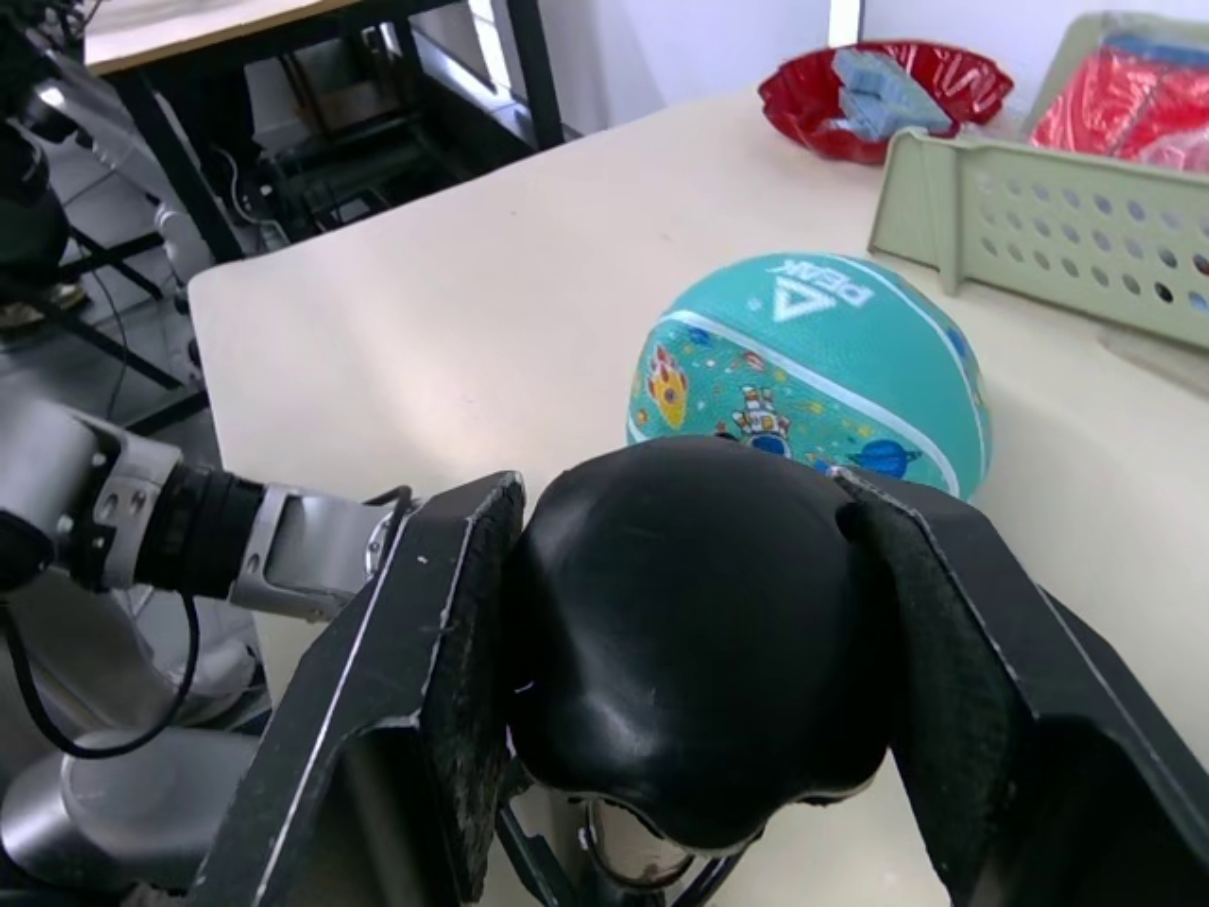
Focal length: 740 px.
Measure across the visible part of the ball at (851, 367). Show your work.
Actual span: about 15.1 cm
Edges: (650, 333), (984, 390)
Apparent span = sqrt((984 - 650)^2 + (390 - 333)^2) = 339 px
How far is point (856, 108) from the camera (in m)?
0.696
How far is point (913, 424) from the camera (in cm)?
29.1
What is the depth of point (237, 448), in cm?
54.3
